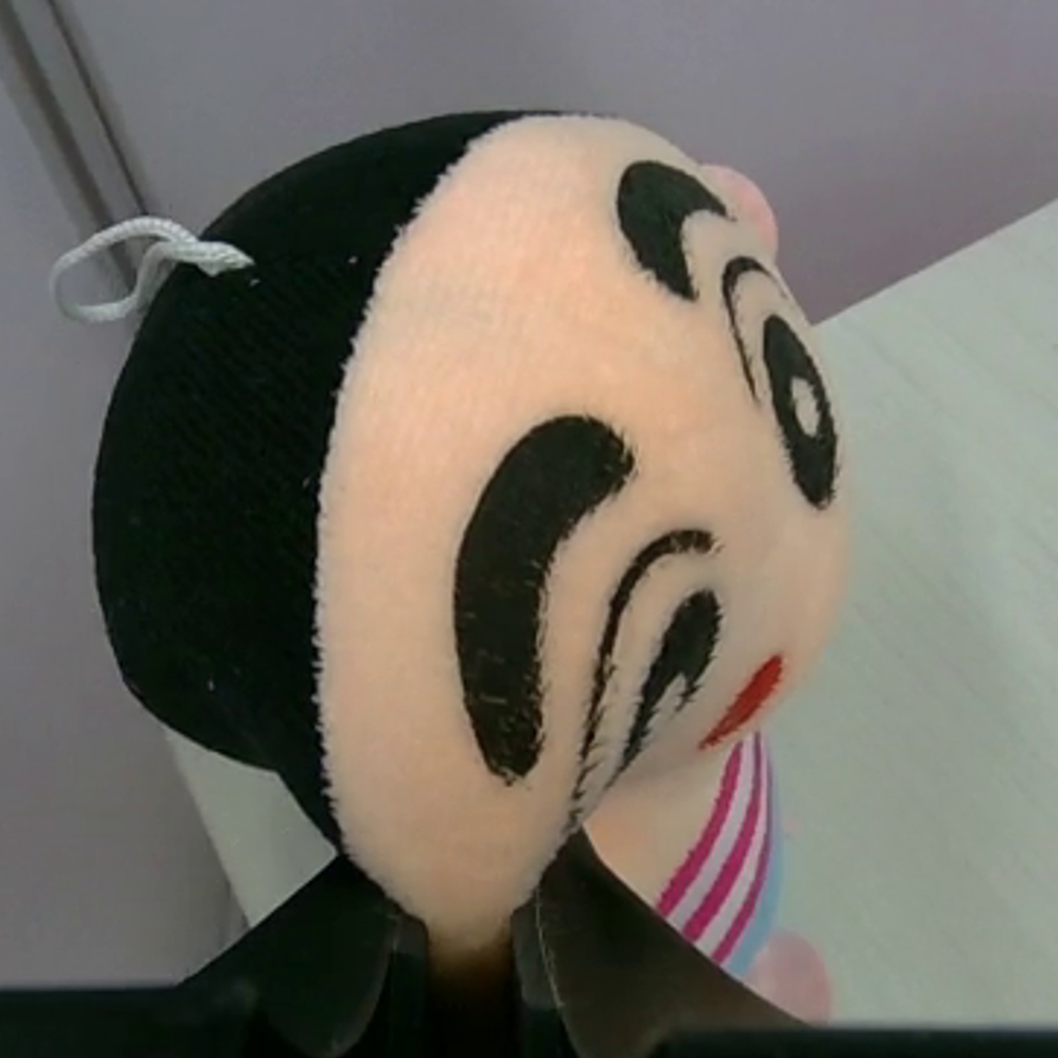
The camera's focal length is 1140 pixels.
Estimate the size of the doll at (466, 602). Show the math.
Real size: about 7.5 cm
Opposite edges: (450, 964), (488, 114)
Size in the image = sqrt((488 - 450)^2 + (964 - 114)^2) = 851 px
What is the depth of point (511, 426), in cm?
9.3
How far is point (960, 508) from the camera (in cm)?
31.3
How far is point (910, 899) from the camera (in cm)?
26.0
